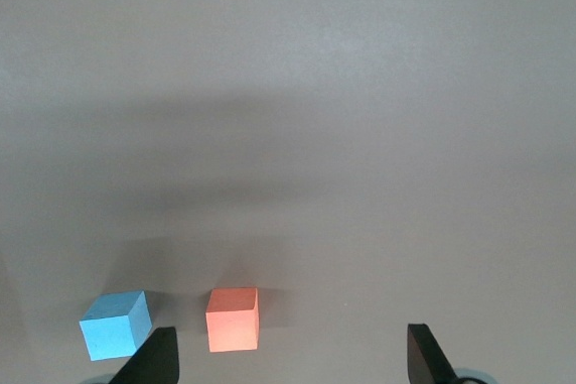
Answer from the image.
> How far apart are the jaw tips and the light blue block?
A: 578 millimetres
B: 292 millimetres
C: 411 millimetres
D: 207 millimetres
C
> Determine whether the orange cube is within 200 millimetres of the end-effector fingertips.
A: Yes
B: No
B
